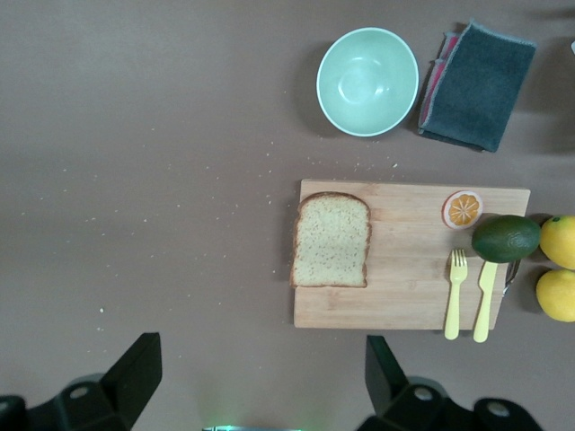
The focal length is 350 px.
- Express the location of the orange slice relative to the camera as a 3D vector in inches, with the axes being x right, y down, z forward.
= (9.8, -0.6, 19.4)
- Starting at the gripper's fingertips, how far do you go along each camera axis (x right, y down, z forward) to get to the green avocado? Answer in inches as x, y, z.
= (11.5, -1.2, 11.4)
